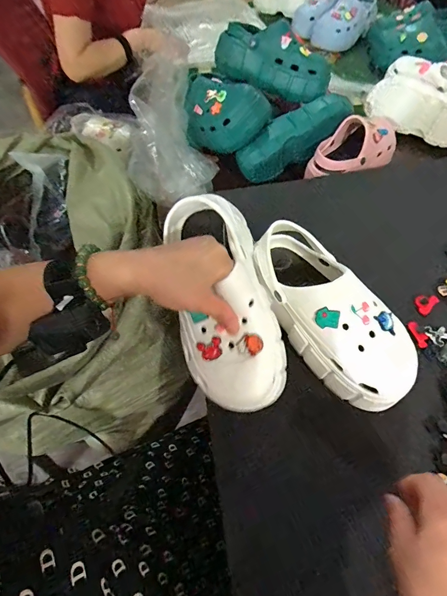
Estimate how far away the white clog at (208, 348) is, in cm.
38.6
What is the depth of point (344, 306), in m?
0.377
